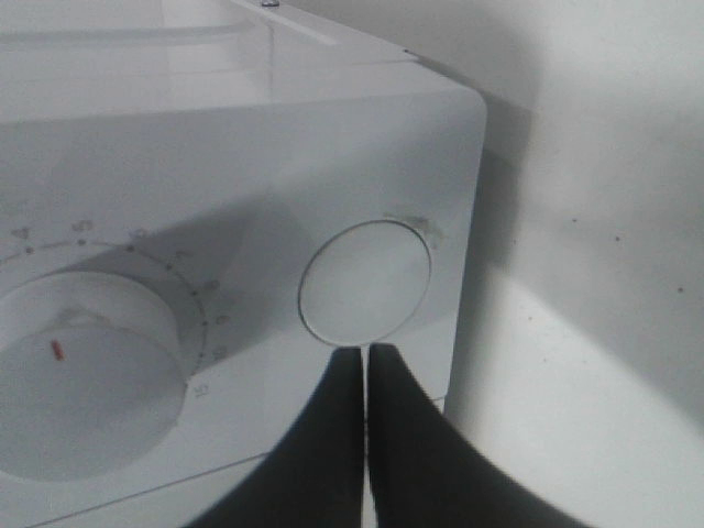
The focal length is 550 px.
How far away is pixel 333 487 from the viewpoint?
6.7 centimetres

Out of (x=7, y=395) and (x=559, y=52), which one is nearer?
(x=7, y=395)

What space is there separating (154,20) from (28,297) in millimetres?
121

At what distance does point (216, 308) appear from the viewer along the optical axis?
0.390 ft

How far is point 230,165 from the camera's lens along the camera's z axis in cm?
10.6

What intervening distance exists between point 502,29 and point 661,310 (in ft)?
0.259

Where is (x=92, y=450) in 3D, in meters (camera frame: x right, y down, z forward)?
(-0.049, 0.039, 0.105)

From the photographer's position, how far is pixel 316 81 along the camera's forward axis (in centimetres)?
12.7

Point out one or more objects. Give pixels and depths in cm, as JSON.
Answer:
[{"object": "flat round button", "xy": [364, 274], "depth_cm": 13.0}, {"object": "dial", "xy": [77, 373], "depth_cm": 9.6}]

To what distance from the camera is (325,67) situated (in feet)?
0.466

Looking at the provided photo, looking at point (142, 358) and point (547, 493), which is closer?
point (142, 358)

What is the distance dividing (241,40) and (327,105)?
0.072 metres

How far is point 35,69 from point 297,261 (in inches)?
2.64

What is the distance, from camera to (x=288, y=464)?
0.072 m

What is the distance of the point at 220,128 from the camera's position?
0.102 metres

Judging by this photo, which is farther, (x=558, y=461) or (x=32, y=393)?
(x=558, y=461)

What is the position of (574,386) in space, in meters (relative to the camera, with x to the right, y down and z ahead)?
(0.053, 0.034, 0.131)

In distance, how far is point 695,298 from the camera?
0.326ft
